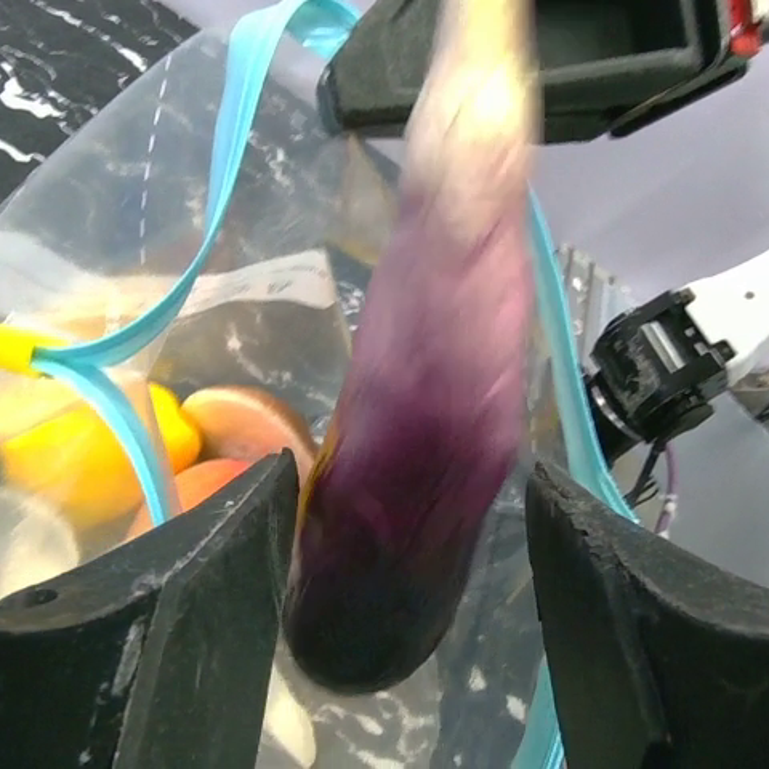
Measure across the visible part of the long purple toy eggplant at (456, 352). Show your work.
True span ≈ 3.2 cm
Opposite edges: (360, 325), (524, 372)
Span in pixels = √((524 - 360)² + (372 - 325)²) = 171 px
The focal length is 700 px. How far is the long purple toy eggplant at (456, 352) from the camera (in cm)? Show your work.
Distance from the camera = focal length · true span / span in pixels = 700 · 3.2 / 171 = 13.1 cm
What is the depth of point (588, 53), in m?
0.155
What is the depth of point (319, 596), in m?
0.143
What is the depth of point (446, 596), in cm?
14.3
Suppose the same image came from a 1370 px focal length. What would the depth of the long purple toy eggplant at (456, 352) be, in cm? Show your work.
Distance from the camera = focal length · true span / span in pixels = 1370 · 3.2 / 171 = 25.6 cm
